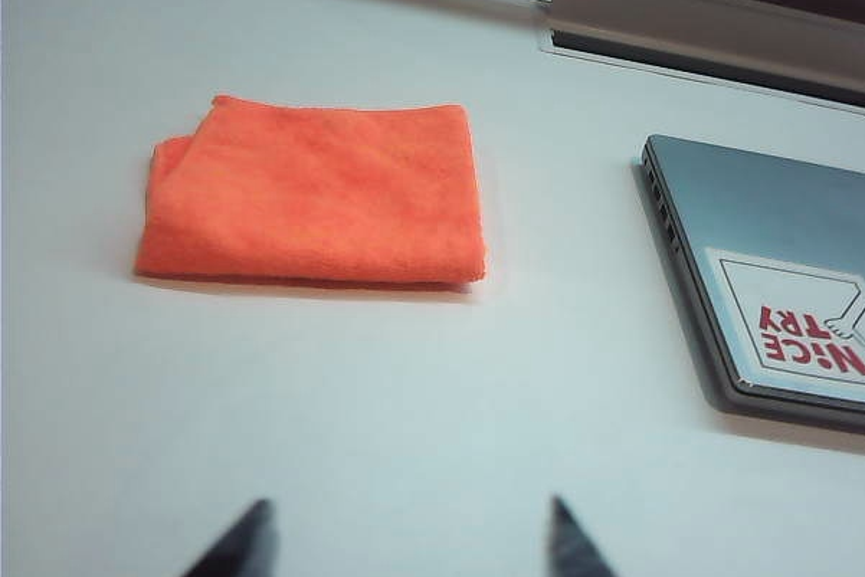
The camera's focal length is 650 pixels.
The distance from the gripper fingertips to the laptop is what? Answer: about 332mm
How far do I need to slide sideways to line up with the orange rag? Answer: left: 92mm
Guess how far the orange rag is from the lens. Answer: about 330mm
